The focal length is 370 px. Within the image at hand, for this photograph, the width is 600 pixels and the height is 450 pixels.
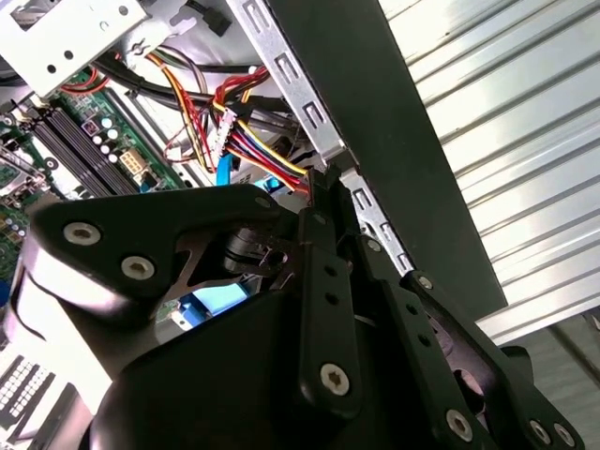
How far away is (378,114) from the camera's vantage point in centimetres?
15.6

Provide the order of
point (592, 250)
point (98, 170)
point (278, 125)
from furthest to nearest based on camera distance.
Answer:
point (592, 250) → point (98, 170) → point (278, 125)

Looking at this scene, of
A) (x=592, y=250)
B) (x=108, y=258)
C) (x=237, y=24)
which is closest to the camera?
(x=108, y=258)

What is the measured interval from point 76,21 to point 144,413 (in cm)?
15.5

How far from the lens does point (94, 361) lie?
0.210ft

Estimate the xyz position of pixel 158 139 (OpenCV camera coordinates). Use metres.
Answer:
(-0.122, -0.073, 0.323)

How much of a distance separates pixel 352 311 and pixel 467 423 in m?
0.03

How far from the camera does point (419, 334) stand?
0.09 meters

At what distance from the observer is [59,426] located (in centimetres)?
37.4

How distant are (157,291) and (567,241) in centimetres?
46.6

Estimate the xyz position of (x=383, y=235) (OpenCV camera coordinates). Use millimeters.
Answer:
(44, 6, 191)

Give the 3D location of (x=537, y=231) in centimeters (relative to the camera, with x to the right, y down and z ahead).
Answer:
(25.7, 0.9, 39.6)

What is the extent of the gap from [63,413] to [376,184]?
1.382 ft

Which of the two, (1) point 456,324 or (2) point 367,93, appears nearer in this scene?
(1) point 456,324

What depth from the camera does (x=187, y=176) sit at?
0.34 m

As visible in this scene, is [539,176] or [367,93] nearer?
[367,93]

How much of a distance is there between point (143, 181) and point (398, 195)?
0.23 metres

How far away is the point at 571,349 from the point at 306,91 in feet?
4.89

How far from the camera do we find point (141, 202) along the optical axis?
8.6 cm

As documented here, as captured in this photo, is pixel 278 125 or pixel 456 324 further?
pixel 278 125

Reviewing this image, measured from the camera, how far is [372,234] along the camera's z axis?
198mm

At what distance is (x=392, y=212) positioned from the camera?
179mm

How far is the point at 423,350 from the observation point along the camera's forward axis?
0.08m
